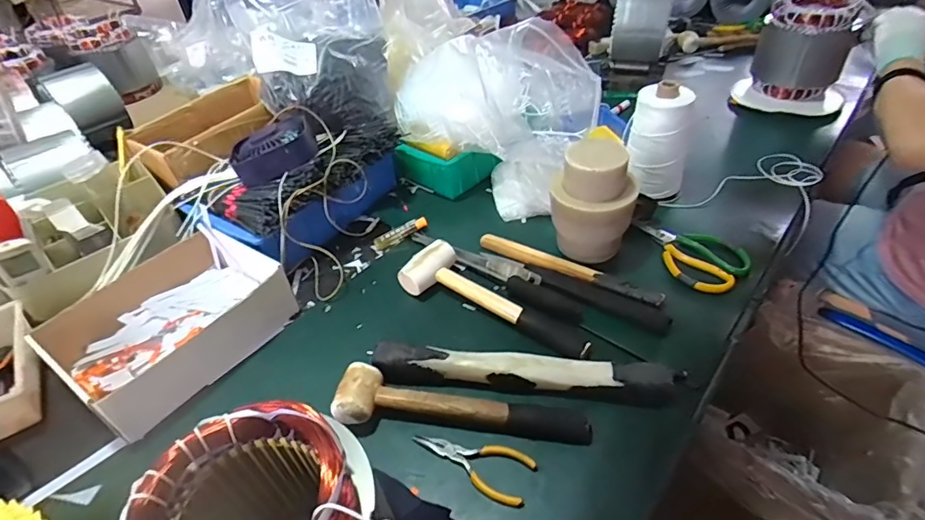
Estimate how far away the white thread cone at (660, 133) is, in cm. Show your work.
Edges: (671, 79), (648, 197)
True size parallel to the image plane ≈ 18.8 cm
Size in pixels = √((671 − 648)² + (197 − 79)²) = 120 px
Focal length ≈ 490 px
Distance = focal length × true size / size in pixels = 490 × 18.8 / 120 = 76.8 cm
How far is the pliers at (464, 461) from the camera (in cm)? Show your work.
Edges: (413, 437), (524, 504)
True size parallel to the image plane ≈ 12.7 cm
Size in pixels = √((524 − 413)² + (504 − 437)²) = 130 px
Distance = focal length × true size / size in pixels = 490 × 12.7 / 130 = 47.9 cm
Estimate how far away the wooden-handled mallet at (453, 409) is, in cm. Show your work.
Edges: (332, 399), (590, 422)
True size parallel to the image plane ≈ 26.9 cm
Size in pixels = √((590 − 332)² + (422 − 399)²) = 259 px
Distance = focal length × true size / size in pixels = 490 × 26.9 / 259 = 50.9 cm
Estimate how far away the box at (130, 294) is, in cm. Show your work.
Edges: (78, 397), (265, 255)
True size parallel to the image plane ≈ 29.6 cm
Size in pixels = √((265 − 78)² + (397 − 255)²) = 235 px
Distance = focal length × true size / size in pixels = 490 × 29.6 / 235 = 61.7 cm
